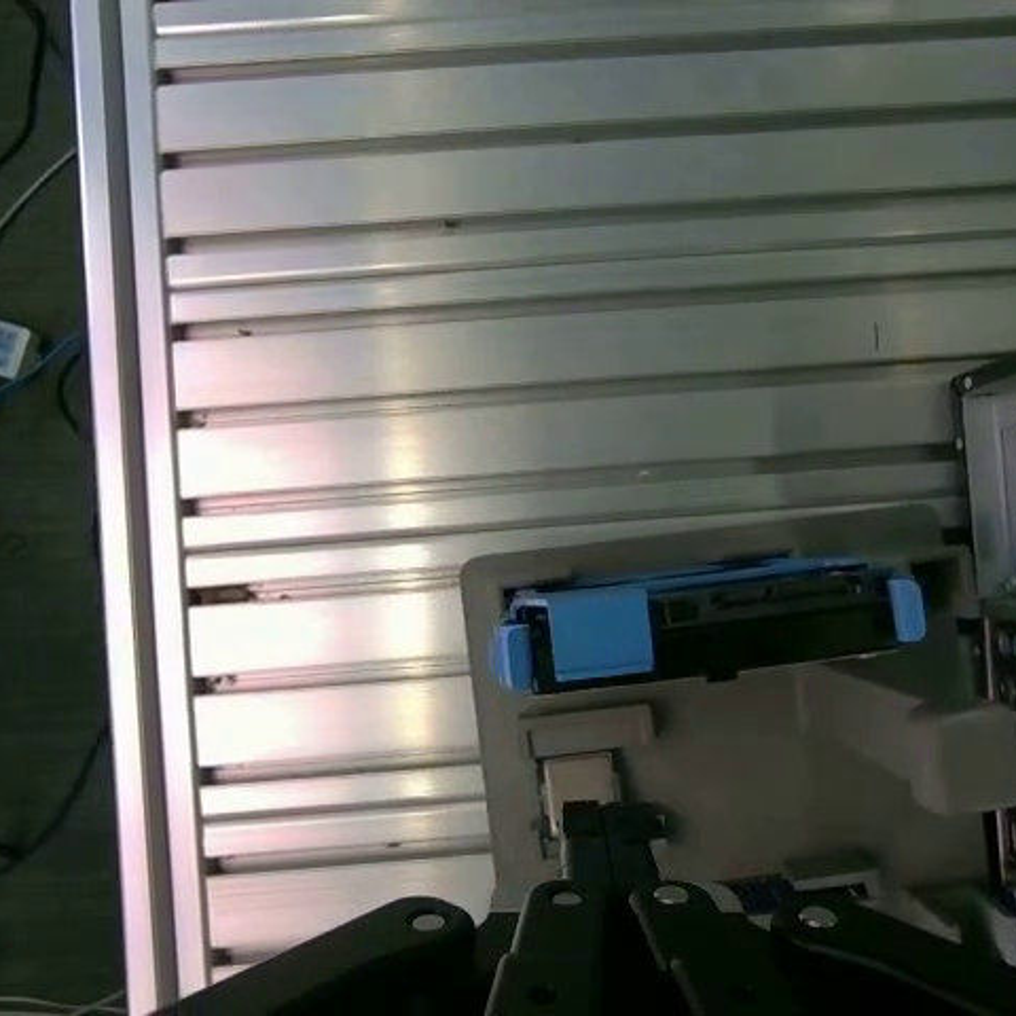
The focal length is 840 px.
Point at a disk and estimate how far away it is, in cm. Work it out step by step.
Pixel: (727, 627)
Edge pixels: (499, 650), (923, 596)
Size in pixels = √((923 - 499)² + (650 - 596)²) = 427 px
True size ≈ 11.0 cm
Distance from the camera = focal length × true size / size in pixels = 840 × 11.0 / 427 = 21.6 cm
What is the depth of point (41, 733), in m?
1.172
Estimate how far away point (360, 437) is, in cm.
38.0
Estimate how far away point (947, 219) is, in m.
0.390
